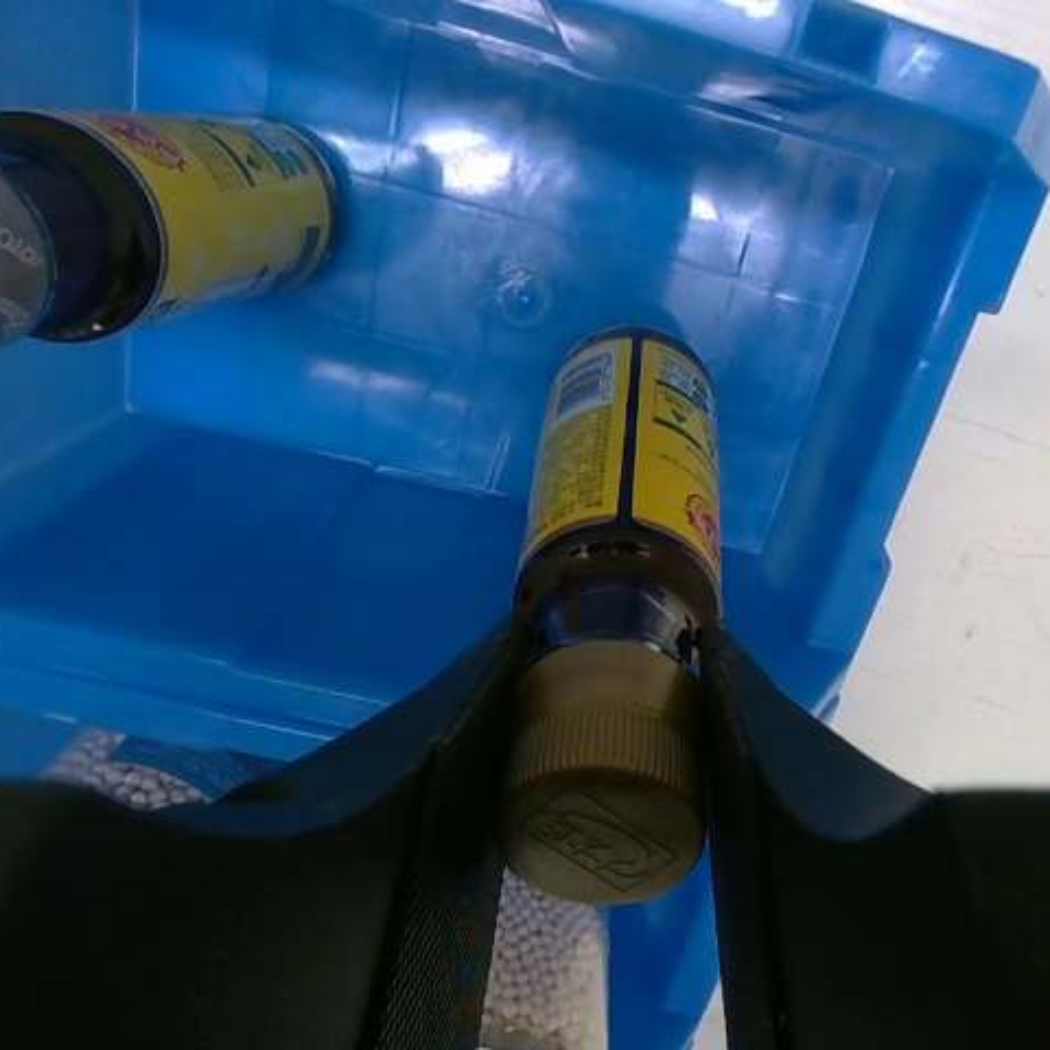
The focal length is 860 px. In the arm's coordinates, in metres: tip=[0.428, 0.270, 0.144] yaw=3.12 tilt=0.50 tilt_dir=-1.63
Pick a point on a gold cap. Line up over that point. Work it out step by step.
Gold cap: at (602, 792)
Spot straight below the gripper: (613, 633)
Error right in the picture ≈ -0.001 m
Error up in the picture ≈ -0.003 m
Picture right, in the arm's axes = (cos(yaw), sin(yaw)) = (cos(3.12), sin(3.12)) = (-1.000, 0.022)
Picture up, in the arm's axes = (-sin(yaw), cos(yaw)) = (-0.022, -1.000)
Move = error right × picture right + error up × picture up = -0.001 × (-1.000, 0.022) + (-0.003) × (-0.022, -1.000) = (0.001, 0.003) m
Target = tip + move = (0.428, 0.270) + (0.001, 0.003) = (0.429, 0.273) m
Distance to move = √(0.001² + 0.003²) = 0.003 m
Lined up already (within 0.02 m)? 0.003 < 0.02, so yes
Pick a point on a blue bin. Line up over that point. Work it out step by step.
Blue bin: at (235, 519)
Spot straight below the gripper: (613, 633)
Error right in the picture ≈ -0.100 m
Error up in the picture ≈ -0.008 m (measured in the arm's xy plane; from this camera angle, the point appears above the landing spot)
Picture right, in the arm's axes = (cos(yaw), sin(yaw)) = (cos(3.12), sin(3.12)) = (-1.000, 0.022)
Picture up, in the arm's axes = (-sin(yaw), cos(yaw)) = (-0.022, -1.000)
Move = error right × picture right + error up × picture up = -0.100 × (-1.000, 0.022) + (-0.008) × (-0.022, -1.000) = (0.100, 0.006) m
Target = tip + move = (0.428, 0.270) + (0.100, 0.006) = (0.528, 0.276) m
Distance to move = √(0.100² + 0.006²) = 0.100 m
Lined up already (within 0.02 m)? 0.100 ≥ 0.02, so no
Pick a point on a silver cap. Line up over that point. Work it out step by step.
Silver cap: at (1, 250)
Spot straight below the gripper: (613, 633)
Error right in the picture ≈ -0.079 m
Error up in the picture ≈ 0.064 m
Picture right, in the arm's axes = (cos(yaw), sin(yaw)) = (cos(3.12), sin(3.12)) = (-1.000, 0.022)
Picture up, in the arm's axes = (-sin(yaw), cos(yaw)) = (-0.022, -1.000)
Move = error right × picture right + error up × picture up = -0.079 × (-1.000, 0.022) + 0.064 × (-0.022, -1.000) = (0.078, -0.066) m
Target = tip + move = (0.428, 0.270) + (0.078, -0.066) = (0.506, 0.204) m
Distance to move = √(0.078² + (-0.066)²) = 0.102 m
Lined up already (within 0.02 m)? 0.102 ≥ 0.02, so no
